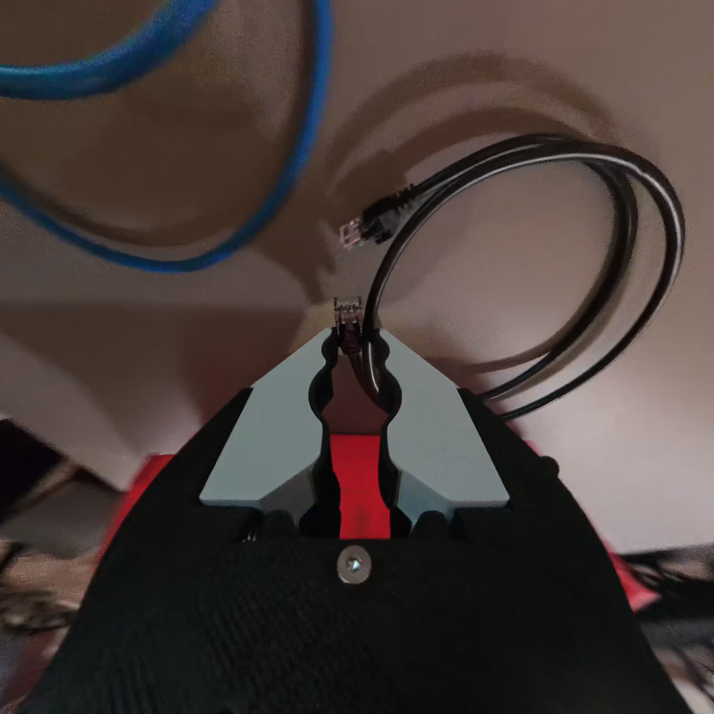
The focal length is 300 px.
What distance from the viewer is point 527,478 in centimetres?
6.8

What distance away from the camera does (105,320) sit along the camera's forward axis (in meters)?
0.182

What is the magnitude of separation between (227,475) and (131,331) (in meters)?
0.167

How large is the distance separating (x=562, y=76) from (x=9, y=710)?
256.7cm

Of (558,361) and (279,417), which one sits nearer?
(279,417)

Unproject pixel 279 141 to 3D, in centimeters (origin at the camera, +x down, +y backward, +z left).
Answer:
(-9.2, -12.8, 3.3)

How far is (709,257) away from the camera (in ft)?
0.501

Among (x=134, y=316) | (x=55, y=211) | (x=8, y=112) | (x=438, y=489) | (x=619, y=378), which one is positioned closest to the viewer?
(x=438, y=489)

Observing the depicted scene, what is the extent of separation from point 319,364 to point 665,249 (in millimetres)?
183

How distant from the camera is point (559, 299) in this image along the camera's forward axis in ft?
0.552

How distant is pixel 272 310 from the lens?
0.578ft

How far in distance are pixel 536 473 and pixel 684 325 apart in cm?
19.1

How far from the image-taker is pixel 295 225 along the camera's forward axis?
0.484ft

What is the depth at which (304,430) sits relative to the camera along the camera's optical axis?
8.1cm

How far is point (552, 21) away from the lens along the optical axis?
10.5 cm

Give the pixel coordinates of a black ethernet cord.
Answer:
[675,231]

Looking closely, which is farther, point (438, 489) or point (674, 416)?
point (674, 416)

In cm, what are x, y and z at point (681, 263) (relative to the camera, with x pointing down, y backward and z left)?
(-4.6, -14.7, -15.9)
